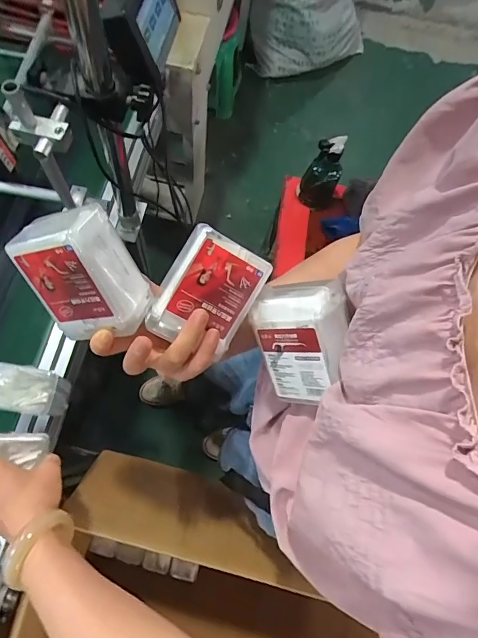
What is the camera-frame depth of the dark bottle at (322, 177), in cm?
84.1
